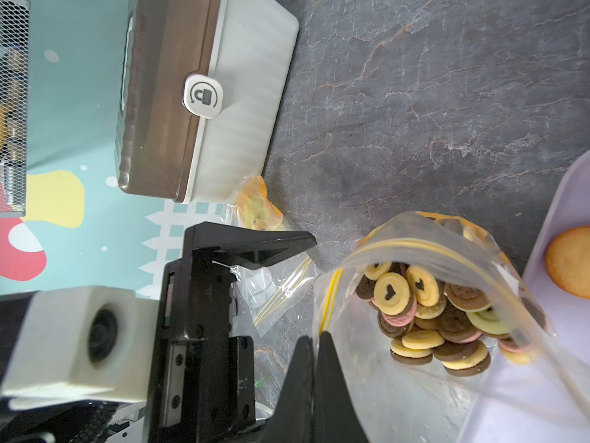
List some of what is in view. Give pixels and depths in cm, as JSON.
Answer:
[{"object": "bag", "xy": [414, 384], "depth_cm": 24.2}]

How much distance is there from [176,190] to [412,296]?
36.7 cm

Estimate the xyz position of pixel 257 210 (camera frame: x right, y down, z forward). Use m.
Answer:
(-0.062, -0.018, 0.422)

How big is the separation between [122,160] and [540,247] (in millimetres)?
458

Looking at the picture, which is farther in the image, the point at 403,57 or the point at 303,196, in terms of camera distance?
the point at 303,196

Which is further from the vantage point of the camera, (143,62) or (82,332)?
(143,62)

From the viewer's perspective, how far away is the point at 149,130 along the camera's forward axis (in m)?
0.346

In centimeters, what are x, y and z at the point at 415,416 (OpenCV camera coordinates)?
(11.9, 17.8, 24.0)

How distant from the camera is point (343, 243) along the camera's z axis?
0.319 metres

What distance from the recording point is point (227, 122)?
39.0 cm

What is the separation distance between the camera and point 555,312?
163 millimetres

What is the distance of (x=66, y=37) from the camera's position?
412 mm

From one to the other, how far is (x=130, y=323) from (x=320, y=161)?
0.954ft

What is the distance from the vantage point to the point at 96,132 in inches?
18.77

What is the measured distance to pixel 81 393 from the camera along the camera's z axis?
3.90 inches

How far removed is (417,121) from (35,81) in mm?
574

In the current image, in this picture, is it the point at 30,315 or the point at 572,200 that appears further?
the point at 572,200

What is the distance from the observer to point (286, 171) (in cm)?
42.3
